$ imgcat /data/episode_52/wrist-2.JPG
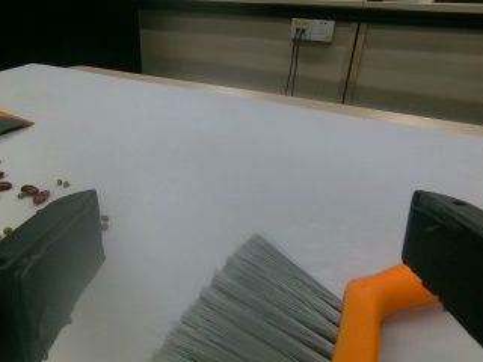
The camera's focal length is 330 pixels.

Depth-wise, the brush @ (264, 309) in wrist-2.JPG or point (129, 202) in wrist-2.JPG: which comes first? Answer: the brush @ (264, 309) in wrist-2.JPG
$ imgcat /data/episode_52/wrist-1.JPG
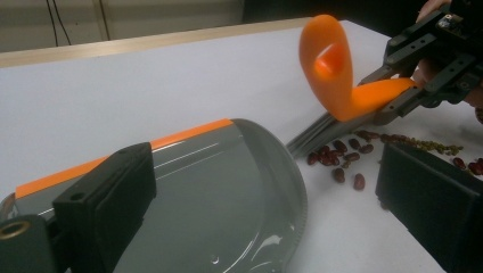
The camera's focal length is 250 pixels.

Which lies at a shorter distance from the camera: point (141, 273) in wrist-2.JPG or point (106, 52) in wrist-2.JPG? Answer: point (141, 273) in wrist-2.JPG
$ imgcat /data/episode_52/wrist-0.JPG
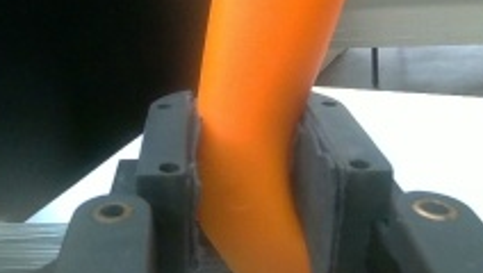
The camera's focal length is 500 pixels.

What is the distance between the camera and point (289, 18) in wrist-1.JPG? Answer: 139.0 centimetres
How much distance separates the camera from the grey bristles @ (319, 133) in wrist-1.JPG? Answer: 22.4 centimetres
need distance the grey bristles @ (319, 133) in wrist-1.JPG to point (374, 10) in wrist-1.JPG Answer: 93.9 centimetres
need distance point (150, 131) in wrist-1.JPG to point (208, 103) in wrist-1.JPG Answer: 7.7 centimetres
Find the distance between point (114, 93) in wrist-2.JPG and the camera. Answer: 45.2 centimetres
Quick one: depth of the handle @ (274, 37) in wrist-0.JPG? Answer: 8.2 centimetres
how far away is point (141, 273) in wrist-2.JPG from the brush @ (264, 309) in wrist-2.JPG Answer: 7.0 centimetres
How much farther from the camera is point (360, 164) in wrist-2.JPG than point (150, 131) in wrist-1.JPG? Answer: 6.2 centimetres
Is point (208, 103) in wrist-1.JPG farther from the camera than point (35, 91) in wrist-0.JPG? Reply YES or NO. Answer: NO
